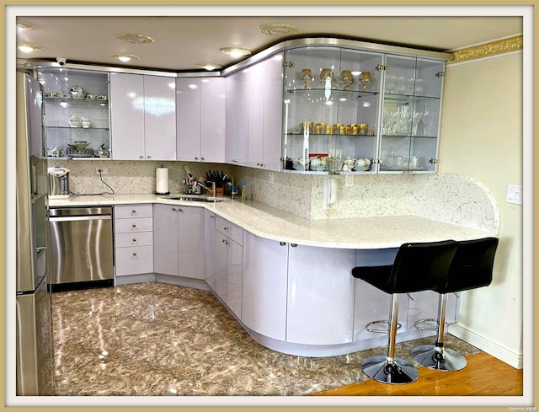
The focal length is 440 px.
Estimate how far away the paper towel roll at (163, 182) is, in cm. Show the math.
Edges: (162, 166), (162, 194)
Actual size ≈ 32.4 cm
Apparent size = 194 - 166 = 28 px
Depth = focal length · actual size / apparent size = 440 · 32.4 / 28 = 509.1 cm
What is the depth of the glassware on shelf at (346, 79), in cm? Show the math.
Edges: (346, 69), (346, 90)
Actual size ≈ 15.6 cm
Apparent size = 90 - 69 = 21 px
Depth = focal length · actual size / apparent size = 440 · 15.6 / 21 = 326.9 cm
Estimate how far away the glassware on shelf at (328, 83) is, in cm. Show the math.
Edges: (327, 67), (327, 101)
Actual size ≈ 25.4 cm
Apparent size = 101 - 67 = 34 px
Depth = focal length · actual size / apparent size = 440 · 25.4 / 34 = 328.7 cm
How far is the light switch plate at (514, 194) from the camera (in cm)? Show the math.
Edges: (513, 184), (513, 204)
Actual size ≈ 13.8 cm
Apparent size = 204 - 184 = 20 px
Depth = focal length · actual size / apparent size = 440 · 13.8 / 20 = 303.6 cm
